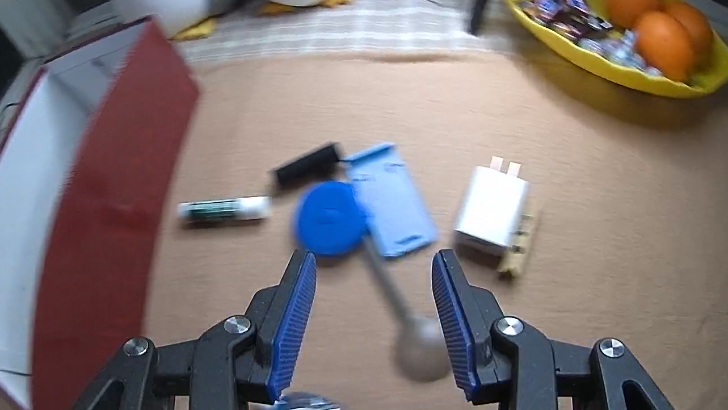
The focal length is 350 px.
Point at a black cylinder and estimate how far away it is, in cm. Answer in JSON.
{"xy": [306, 163], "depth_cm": 24.3}
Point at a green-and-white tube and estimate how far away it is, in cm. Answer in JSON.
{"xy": [224, 210], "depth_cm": 23.1}
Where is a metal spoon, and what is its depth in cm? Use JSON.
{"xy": [423, 348], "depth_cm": 18.6}
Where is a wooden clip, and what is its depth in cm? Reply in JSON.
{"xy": [522, 246], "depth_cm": 19.9}
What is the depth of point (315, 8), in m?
0.366
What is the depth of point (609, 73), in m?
0.230
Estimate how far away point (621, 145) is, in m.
0.237
